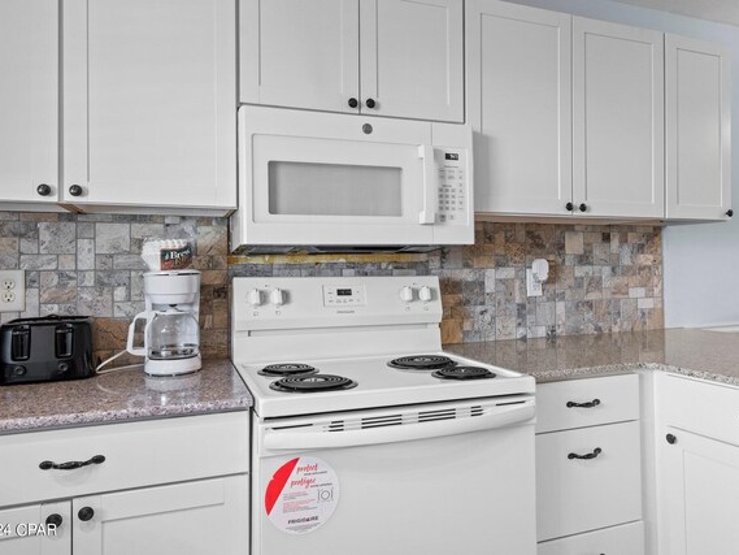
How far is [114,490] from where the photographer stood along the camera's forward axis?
1335 millimetres

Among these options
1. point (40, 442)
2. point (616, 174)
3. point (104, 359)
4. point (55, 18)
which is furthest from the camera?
point (616, 174)

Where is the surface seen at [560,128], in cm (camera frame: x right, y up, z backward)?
(71, 56, -212)

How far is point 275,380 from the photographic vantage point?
1626 millimetres

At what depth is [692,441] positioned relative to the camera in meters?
1.75

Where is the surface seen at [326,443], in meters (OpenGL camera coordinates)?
(-0.10, -0.40, -1.37)

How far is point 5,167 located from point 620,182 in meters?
2.06

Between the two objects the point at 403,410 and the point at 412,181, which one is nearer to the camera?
the point at 403,410

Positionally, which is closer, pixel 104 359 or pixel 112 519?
pixel 112 519

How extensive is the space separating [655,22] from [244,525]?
2815mm

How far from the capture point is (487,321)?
2.37 meters

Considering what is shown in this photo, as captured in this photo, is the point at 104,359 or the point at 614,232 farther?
the point at 614,232

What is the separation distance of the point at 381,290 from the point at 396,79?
2.38 ft

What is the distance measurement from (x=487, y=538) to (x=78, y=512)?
1022 mm

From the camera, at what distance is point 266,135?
5.57 ft

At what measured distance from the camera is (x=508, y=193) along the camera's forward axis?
2052 mm

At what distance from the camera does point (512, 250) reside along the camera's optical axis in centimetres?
243

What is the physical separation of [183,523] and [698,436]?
58.8 inches

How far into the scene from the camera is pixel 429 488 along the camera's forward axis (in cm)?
149

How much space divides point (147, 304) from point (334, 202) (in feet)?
2.27

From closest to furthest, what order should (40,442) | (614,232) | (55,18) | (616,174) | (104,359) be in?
(40,442)
(55,18)
(104,359)
(616,174)
(614,232)

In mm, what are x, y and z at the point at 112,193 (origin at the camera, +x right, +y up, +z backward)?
(-721, 237, -1621)

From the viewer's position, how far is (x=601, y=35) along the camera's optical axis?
2194mm
